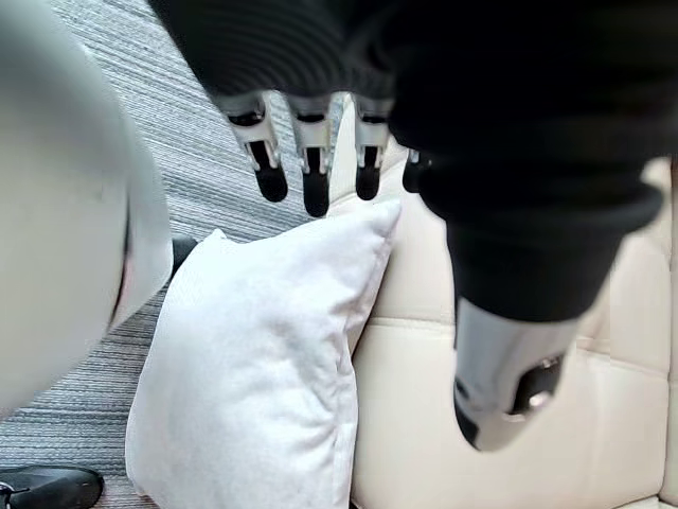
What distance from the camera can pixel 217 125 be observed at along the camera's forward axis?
2.052 ft

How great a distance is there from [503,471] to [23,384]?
36.7 cm

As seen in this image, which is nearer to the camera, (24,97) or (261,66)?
(261,66)

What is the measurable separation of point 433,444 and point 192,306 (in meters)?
0.312

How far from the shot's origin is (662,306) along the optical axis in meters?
0.576

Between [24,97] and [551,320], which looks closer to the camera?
[551,320]

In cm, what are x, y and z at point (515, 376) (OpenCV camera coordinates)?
(3.8, 2.6, 7.4)

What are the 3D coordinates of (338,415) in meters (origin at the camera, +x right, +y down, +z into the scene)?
(-0.008, 0.138, 0.292)

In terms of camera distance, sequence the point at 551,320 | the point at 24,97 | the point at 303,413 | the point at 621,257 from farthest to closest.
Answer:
1. the point at 621,257
2. the point at 303,413
3. the point at 24,97
4. the point at 551,320

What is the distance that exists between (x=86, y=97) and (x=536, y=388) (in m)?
0.185

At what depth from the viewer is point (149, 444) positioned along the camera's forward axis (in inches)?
15.13

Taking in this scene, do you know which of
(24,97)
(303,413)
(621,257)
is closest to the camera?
(24,97)

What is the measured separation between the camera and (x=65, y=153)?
122 millimetres

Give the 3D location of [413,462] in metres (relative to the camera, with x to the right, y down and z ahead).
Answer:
(0.062, 0.187, 0.302)

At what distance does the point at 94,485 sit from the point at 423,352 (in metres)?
0.522

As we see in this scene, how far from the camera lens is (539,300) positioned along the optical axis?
6.2 cm

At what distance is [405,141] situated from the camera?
0.065 metres

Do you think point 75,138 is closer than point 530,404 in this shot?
No

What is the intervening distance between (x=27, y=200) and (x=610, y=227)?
0.550ft

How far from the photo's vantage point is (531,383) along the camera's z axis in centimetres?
7.4

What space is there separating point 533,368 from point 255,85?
91 mm

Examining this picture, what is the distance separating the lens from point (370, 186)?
7.15 inches

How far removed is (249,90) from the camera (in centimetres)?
7.9
